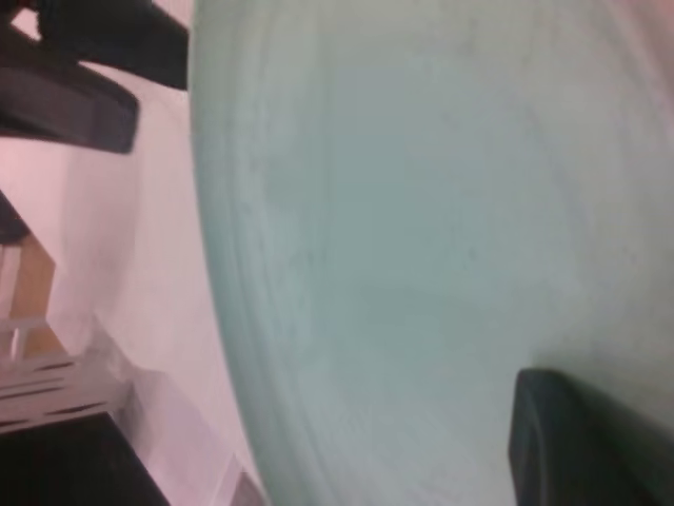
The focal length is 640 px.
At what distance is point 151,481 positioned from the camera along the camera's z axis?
3.802 ft

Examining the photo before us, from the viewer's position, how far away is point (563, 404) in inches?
4.25

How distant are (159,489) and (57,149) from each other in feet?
2.545

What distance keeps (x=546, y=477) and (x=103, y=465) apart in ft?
3.940

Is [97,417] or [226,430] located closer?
[226,430]

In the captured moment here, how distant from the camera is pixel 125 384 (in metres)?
1.225

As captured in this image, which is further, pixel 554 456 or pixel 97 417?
pixel 97 417

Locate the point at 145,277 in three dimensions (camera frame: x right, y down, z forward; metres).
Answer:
(-0.133, 0.014, 0.460)

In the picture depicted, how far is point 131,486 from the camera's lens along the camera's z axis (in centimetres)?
114.2

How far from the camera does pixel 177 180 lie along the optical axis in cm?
42.7

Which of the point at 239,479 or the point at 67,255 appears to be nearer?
the point at 67,255

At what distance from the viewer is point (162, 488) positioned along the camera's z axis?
3.724ft

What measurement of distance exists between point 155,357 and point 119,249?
0.299 ft

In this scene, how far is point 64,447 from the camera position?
115.0 cm

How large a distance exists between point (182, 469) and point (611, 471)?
1087 mm

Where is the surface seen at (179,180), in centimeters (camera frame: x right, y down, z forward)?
(-10.1, -5.1, 42.6)

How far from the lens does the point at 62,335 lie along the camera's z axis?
1426mm

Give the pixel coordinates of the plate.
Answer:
(421, 232)
